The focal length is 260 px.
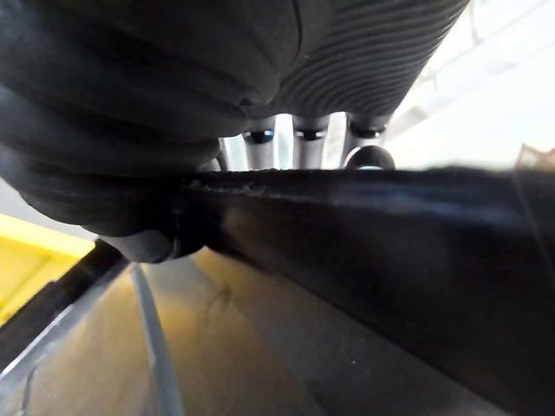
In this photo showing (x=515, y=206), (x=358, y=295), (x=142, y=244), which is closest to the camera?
(x=515, y=206)

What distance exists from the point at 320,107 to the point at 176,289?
0.255 feet

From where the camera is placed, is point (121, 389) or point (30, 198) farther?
point (121, 389)

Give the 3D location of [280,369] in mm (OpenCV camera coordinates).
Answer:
(2, 29, 50)

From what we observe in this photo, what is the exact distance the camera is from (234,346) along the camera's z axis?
5.9cm

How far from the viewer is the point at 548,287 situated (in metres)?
0.03

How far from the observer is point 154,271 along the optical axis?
0.355ft

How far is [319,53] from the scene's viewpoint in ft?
0.21

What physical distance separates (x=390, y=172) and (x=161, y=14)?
4.3cm

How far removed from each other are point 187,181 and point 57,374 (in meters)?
0.12

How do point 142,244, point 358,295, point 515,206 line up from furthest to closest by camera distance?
point 142,244 > point 358,295 > point 515,206

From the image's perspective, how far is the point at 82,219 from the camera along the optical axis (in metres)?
0.07

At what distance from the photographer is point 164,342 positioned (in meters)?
0.07

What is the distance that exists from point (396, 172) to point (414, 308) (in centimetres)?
2.0

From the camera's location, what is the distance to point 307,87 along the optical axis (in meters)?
0.08

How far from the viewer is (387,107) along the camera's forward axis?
3.64 inches

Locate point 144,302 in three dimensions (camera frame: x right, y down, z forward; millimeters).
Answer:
(-46, 31, 96)

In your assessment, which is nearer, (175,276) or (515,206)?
(515,206)

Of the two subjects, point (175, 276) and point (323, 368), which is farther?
point (175, 276)

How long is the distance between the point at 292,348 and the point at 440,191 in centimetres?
3.8

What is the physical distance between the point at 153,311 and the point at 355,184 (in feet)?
0.25

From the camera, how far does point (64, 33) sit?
0.04 meters

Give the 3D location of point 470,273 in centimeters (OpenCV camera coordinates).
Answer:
(2.4, 0.7, 3.2)
